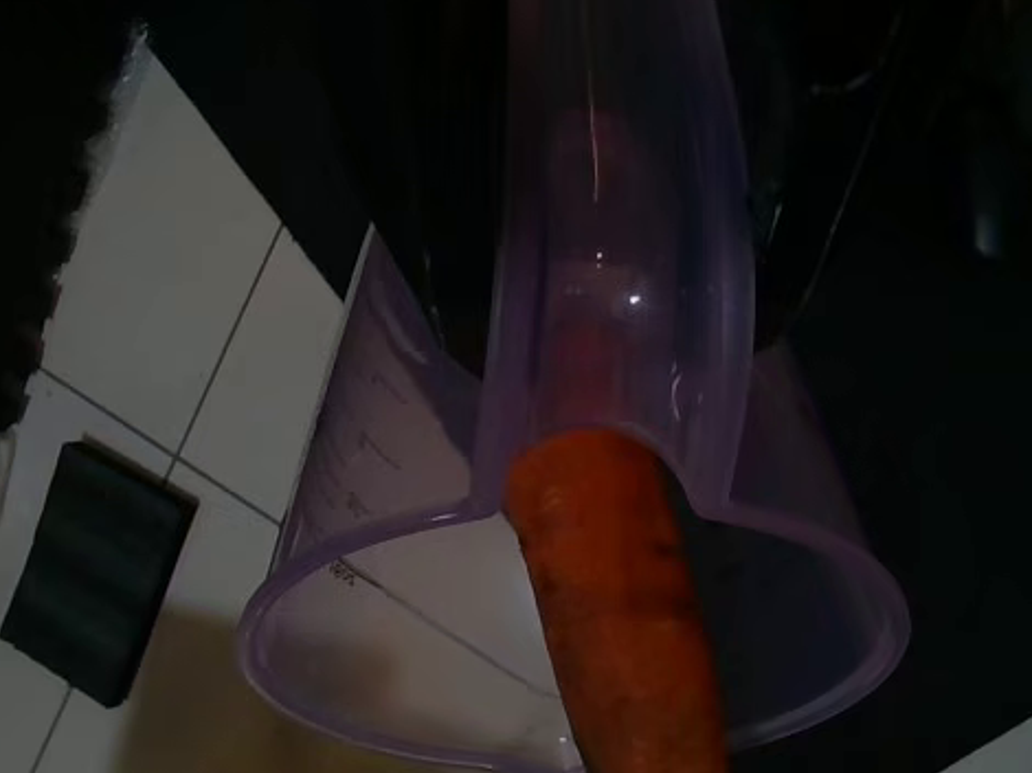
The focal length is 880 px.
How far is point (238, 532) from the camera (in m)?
0.827
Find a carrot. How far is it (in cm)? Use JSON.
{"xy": [633, 655], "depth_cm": 9.7}
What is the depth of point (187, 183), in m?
0.794
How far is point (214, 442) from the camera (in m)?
0.822
